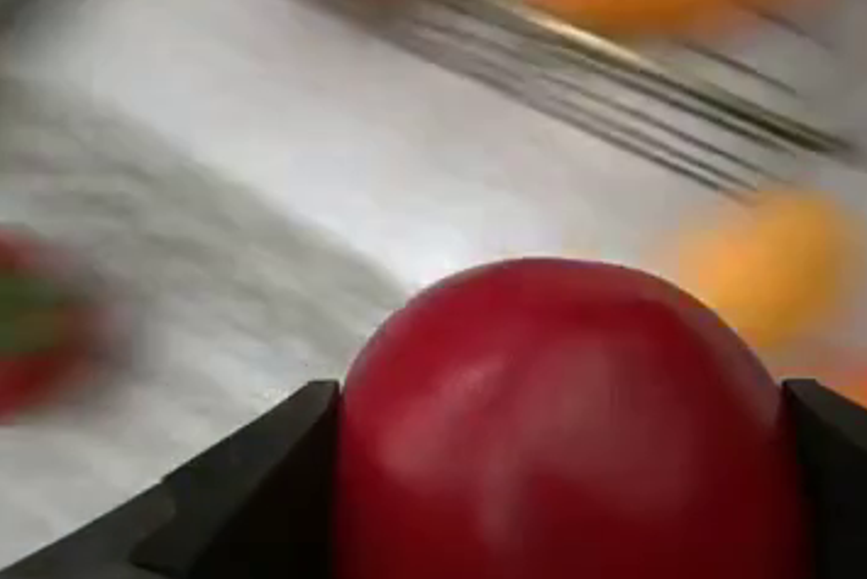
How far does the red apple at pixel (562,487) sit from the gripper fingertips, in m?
Approximately 0.034 meters.
